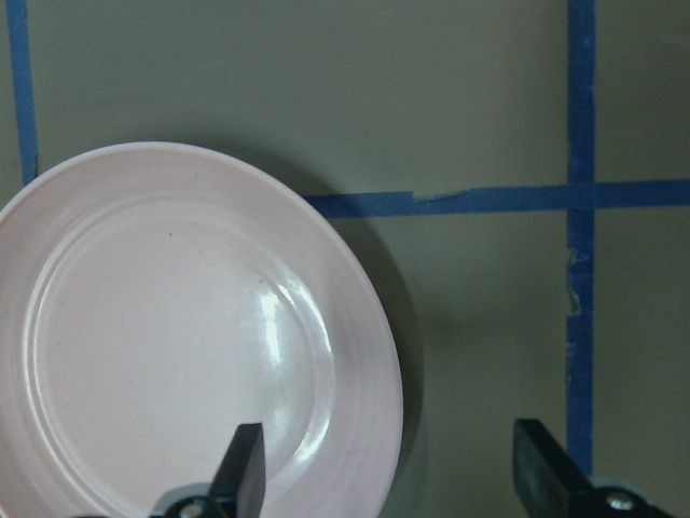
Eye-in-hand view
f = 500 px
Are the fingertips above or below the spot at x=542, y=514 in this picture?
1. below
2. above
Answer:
2
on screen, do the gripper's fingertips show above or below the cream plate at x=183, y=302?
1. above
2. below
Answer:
2
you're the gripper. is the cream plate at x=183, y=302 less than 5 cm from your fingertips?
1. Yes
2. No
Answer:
2
